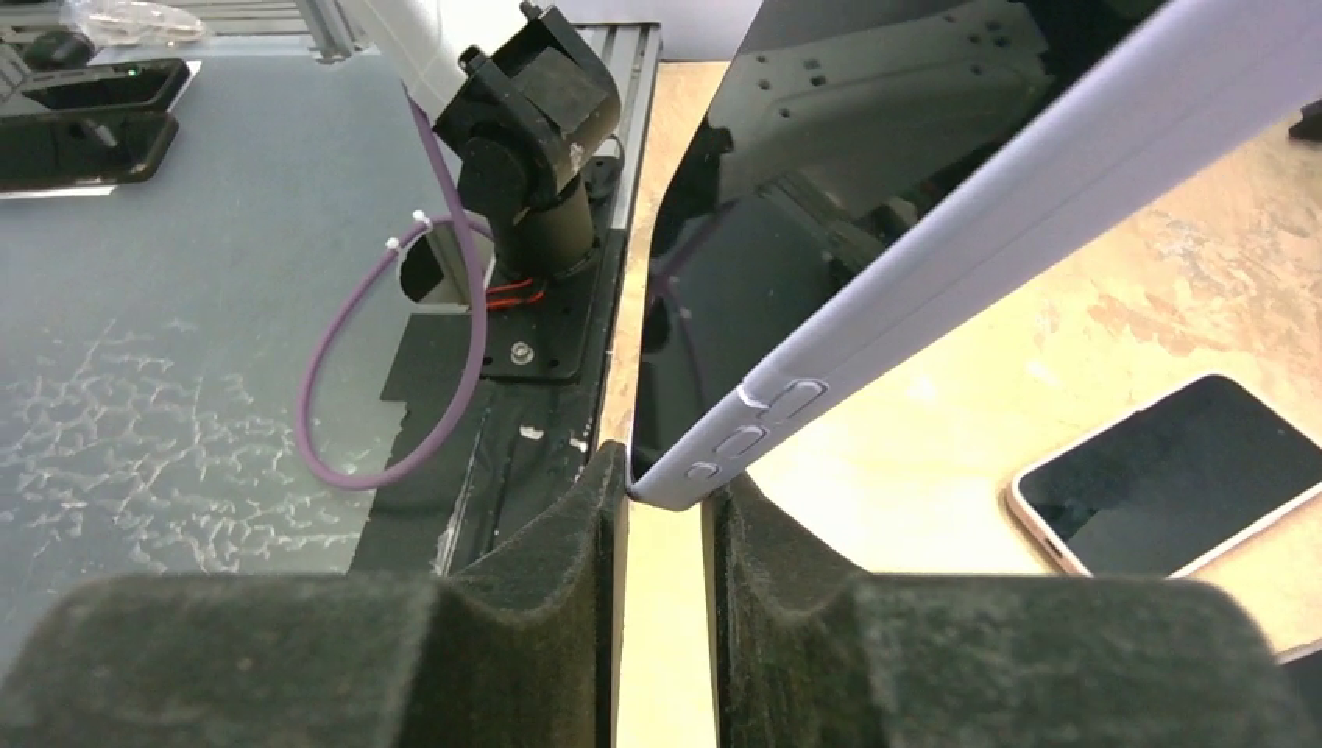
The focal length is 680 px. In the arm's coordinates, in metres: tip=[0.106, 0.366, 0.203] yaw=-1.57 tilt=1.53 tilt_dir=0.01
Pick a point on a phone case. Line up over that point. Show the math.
Phone case: at (998, 234)
Spot straight below the gripper: (701, 671)
Offset right in the image ~ 0.035 m
Offset up in the image ~ -0.035 m (measured in the arm's xy plane; from this camera angle, the point appears above the landing spot)
Image right, in the arm's axes = (cos(yaw), sin(yaw)) = (cos(-1.57), sin(-1.57)) = (0.001, -1.000)
Image up, in the arm's axes = (-sin(yaw), cos(yaw)) = (1.000, 0.001)
Move = offset right * image right + offset up * image up = 0.035 * (0.001, -1.000) + (-0.035) * (1.000, 0.001) = (-0.035, -0.035) m
New position = tip + move = (0.106, 0.366) + (-0.035, -0.035) = (0.071, 0.331) m
Distance to move = sqrt((-0.035)**2 + (-0.035)**2) = 0.049 m
Lined up before moving (within 0.02 m)? 0.049 >= 0.02, so no
